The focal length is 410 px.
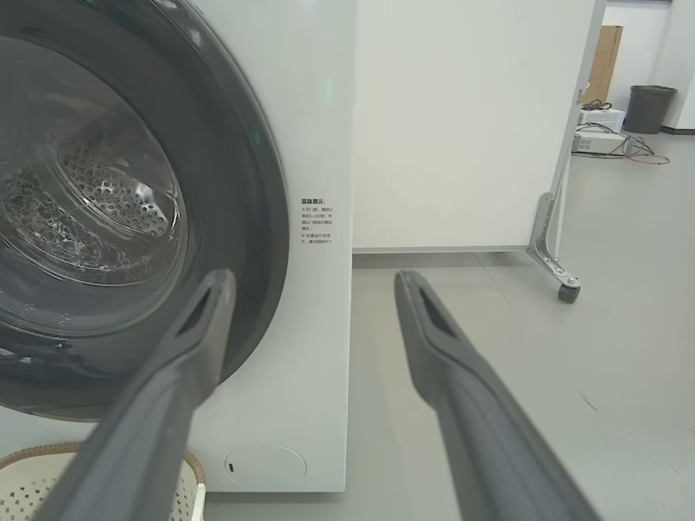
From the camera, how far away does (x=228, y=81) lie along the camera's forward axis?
0.925 ft

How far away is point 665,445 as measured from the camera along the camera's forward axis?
73.5 centimetres

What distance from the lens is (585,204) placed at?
1.765m

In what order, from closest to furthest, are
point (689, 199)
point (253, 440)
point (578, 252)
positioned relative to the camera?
point (253, 440) < point (578, 252) < point (689, 199)

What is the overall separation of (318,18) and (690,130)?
3359mm

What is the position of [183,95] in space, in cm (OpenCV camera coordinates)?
(-11.7, -11.8, 28.6)

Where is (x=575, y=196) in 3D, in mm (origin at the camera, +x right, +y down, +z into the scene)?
(945, -270, 1854)

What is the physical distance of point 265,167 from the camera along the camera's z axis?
31.3cm

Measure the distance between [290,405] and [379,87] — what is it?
2.512 ft

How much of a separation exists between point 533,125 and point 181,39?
3.226 feet

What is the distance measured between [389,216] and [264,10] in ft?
2.826

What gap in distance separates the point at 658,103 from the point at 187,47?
10.996 ft

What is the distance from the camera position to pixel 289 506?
59.7cm

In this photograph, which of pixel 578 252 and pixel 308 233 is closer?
pixel 308 233

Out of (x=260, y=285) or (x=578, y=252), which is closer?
(x=260, y=285)

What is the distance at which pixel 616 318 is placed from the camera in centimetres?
106.6

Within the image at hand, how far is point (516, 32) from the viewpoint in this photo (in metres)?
0.951

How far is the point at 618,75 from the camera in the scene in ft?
9.874

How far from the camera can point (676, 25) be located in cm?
273.2

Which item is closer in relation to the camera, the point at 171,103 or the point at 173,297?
the point at 171,103

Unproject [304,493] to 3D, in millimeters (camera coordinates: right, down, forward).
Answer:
(-66, 357, 619)

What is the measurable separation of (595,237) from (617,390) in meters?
0.778

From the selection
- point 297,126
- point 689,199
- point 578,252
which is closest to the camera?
point 297,126
